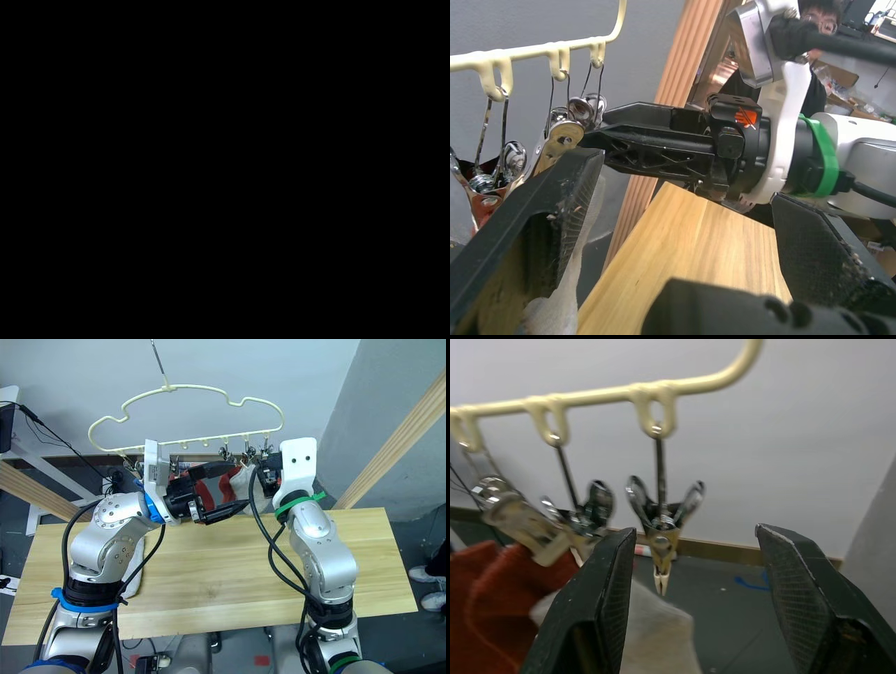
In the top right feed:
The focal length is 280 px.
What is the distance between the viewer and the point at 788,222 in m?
0.092

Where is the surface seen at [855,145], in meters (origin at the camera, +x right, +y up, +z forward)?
(0.097, 0.012, 0.145)

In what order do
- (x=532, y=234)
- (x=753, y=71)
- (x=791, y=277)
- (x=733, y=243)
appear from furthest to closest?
(x=733, y=243)
(x=753, y=71)
(x=791, y=277)
(x=532, y=234)

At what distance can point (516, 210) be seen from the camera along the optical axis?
0.202 feet

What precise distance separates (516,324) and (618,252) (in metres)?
0.338

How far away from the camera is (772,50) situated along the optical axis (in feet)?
0.388

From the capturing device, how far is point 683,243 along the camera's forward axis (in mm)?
408

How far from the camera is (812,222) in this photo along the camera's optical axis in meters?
0.081

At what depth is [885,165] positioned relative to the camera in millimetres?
138

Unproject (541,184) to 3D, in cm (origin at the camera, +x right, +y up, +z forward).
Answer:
(-3.3, -0.4, 6.9)

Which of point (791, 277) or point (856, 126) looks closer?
point (791, 277)

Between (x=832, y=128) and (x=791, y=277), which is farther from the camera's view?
(x=832, y=128)

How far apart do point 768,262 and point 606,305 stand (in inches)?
9.04

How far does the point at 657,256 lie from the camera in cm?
38.3

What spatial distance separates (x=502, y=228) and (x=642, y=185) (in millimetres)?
646

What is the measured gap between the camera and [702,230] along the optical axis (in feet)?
1.429

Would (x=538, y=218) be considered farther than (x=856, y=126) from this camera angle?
No

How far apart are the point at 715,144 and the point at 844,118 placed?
8.3cm

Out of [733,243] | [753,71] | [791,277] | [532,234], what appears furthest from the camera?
[733,243]

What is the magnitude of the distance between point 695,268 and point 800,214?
0.308 meters

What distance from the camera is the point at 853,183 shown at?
13.9cm

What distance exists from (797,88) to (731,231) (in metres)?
0.345

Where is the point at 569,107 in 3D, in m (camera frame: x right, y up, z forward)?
(-0.044, 0.025, 0.115)
